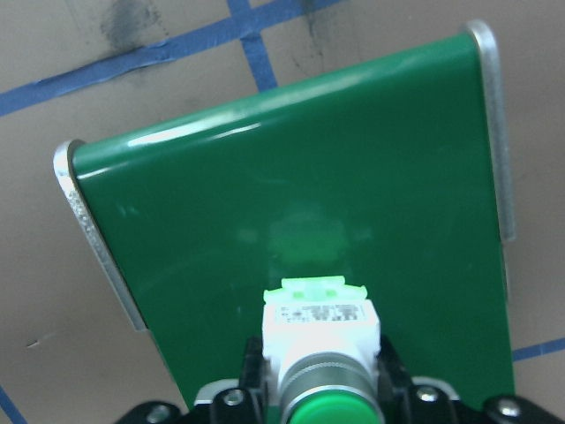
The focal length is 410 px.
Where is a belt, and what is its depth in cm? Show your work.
Pixel: (353, 177)
Opposite edges: (129, 316), (511, 202)
Apparent size = √((511 - 129)² + (316 - 202)²) = 399 px
True size ≈ 15.9 cm
Distance = focal length · true size / apparent size = 410 · 15.9 / 399 = 16.3 cm
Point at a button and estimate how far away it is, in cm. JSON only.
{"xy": [321, 340], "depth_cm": 12.9}
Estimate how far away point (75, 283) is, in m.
0.25
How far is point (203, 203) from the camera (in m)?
0.15
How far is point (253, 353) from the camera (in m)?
0.14
